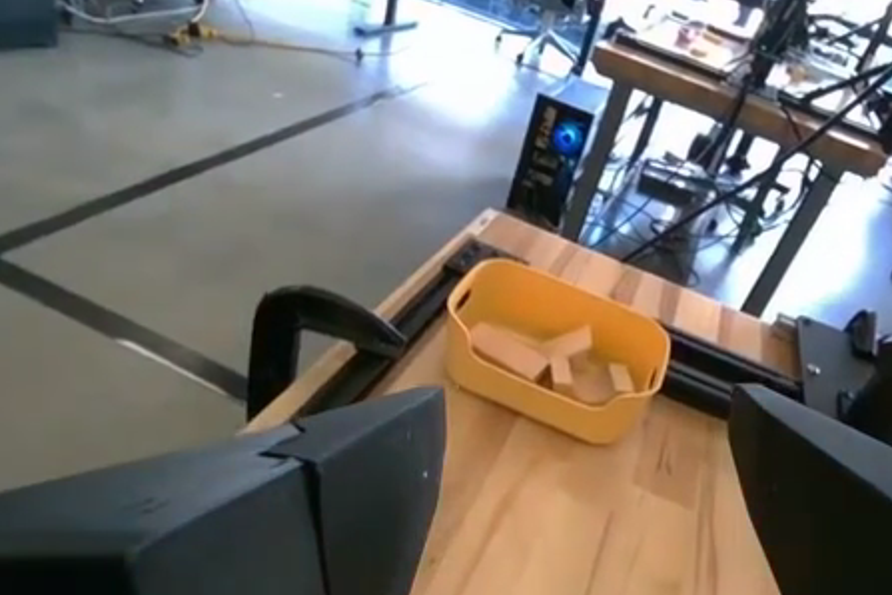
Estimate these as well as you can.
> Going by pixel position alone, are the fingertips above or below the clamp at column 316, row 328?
below
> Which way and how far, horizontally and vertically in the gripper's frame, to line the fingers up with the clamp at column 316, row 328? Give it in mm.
left: 154 millimetres, down: 107 millimetres
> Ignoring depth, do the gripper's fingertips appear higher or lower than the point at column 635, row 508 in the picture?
higher
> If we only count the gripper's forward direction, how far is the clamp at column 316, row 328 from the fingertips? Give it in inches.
around 11.9 inches
